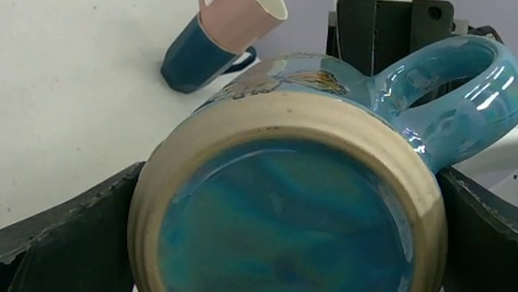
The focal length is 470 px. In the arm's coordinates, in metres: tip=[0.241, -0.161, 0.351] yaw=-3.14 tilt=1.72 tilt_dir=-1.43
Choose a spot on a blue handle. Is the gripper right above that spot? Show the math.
Blue handle: at (455, 126)
Where the gripper would land: (287, 190)
Offset right in the image ≈ 0.014 m
Offset up in the image ≈ -0.005 m, ignoring height (the point only appears above the landing spot because of the viewpoint)
Image right, in the arm's axes = (cos(yaw), sin(yaw)) = (cos(-3.14), sin(-3.14)) = (-1.000, -0.002)
Image up, in the arm's axes = (-sin(yaw), cos(yaw)) = (0.002, -1.000)
Move = offset right × image right + offset up × image up = 0.014 × (-1.000, -0.002) + (-0.005) × (0.002, -1.000) = (-0.014, 0.005) m
New position = tip + move = (0.241, -0.161) + (-0.014, 0.005) = (0.227, -0.156) m
Distance to move = √((-0.014)² + 0.005²) = 0.015 m
Lined up (within 0.02 m)? 0.015 < 0.02, so yes
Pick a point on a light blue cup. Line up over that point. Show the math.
Light blue cup: at (275, 265)
Where the gripper would land: (287, 190)
Offset right in the image ≈ -0.008 m
Offset up in the image ≈ -0.034 m
Image right, in the arm's axes = (cos(yaw), sin(yaw)) = (cos(-3.14), sin(-3.14)) = (-1.000, -0.002)
Image up, in the arm's axes = (-sin(yaw), cos(yaw)) = (0.002, -1.000)
Move = offset right × image right + offset up × image up = -0.008 × (-1.000, -0.002) + (-0.034) × (0.002, -1.000) = (0.008, 0.034) m
New position = tip + move = (0.241, -0.161) + (0.008, 0.034) = (0.249, -0.127) m
Distance to move = √(0.008² + 0.034²) = 0.035 m
Lined up before the move (within 0.02 m)? 0.035 ≥ 0.02, so no
